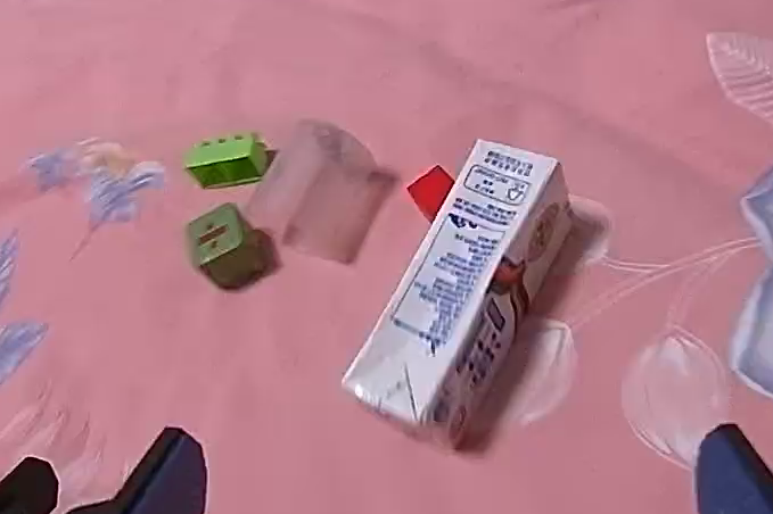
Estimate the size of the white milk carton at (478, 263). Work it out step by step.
Actual size ≈ 11.9 cm
Opposite edges: (396, 420), (536, 153)
Size in the image = √((536 − 396)² + (420 − 153)²) = 301 px
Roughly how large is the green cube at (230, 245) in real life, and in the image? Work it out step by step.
Actual size ≈ 3.8 cm
Opposite edges: (193, 264), (259, 232)
Size in the image = √((259 − 193)² + (264 − 232)²) = 73 px
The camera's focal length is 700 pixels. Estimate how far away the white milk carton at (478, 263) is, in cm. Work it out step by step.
Distance = focal length × actual size / size in the image = 700 × 11.9 / 301 = 27.7 cm
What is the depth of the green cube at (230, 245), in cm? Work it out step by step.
Distance = focal length × actual size / size in the image = 700 × 3.8 / 73 = 36.4 cm
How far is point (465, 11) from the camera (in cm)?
42.3
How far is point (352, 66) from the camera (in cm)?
42.2
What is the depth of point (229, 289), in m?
0.352
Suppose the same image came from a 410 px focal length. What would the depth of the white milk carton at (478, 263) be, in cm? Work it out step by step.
Distance = focal length × actual size / size in the image = 410 × 11.9 / 301 = 16.2 cm
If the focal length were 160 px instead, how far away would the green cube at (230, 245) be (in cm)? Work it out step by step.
Distance = focal length × actual size / size in the image = 160 × 3.8 / 73 = 8.3 cm
